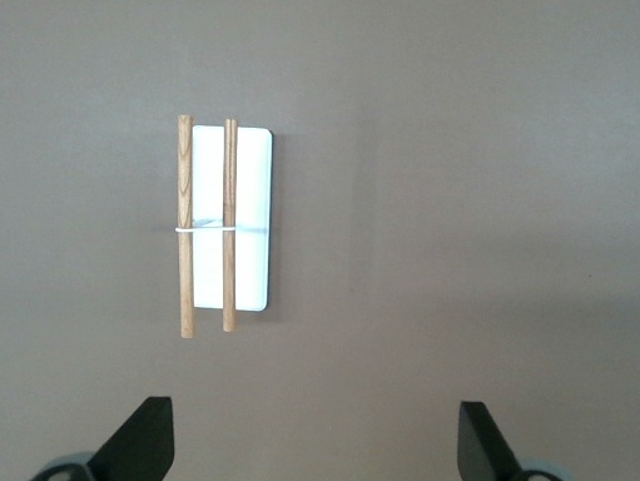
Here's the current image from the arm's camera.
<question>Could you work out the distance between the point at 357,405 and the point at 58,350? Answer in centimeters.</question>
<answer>approx. 42.6 cm</answer>
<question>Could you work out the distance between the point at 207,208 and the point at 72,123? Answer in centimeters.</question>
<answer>approx. 21.1 cm</answer>
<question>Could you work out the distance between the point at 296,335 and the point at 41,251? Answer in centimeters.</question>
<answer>approx. 36.6 cm</answer>
